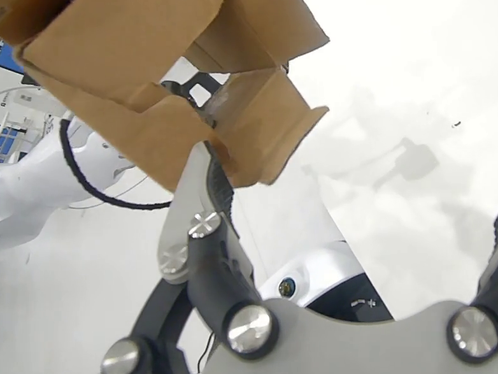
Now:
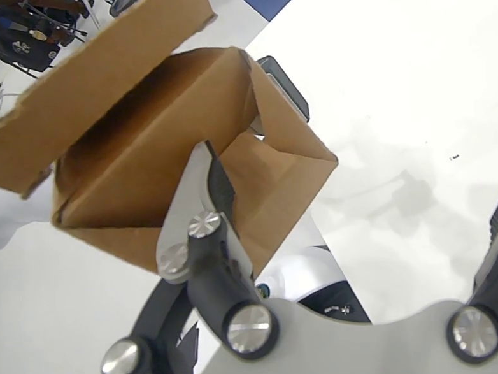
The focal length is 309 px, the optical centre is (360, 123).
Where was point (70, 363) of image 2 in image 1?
hidden
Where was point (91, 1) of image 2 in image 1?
hidden
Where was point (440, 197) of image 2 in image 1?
[443, 160]
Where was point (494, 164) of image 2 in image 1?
[497, 120]
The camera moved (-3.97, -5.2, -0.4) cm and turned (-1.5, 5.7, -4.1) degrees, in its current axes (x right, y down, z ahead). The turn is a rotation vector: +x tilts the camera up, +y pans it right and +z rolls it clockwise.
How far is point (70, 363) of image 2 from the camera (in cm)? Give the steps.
Match in image 1: hidden, so can't triangulate
Depth by eye ≈ 148.3 cm
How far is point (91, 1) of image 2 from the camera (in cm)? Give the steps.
Match in image 1: hidden, so can't triangulate
Depth by eye ≈ 270.5 cm
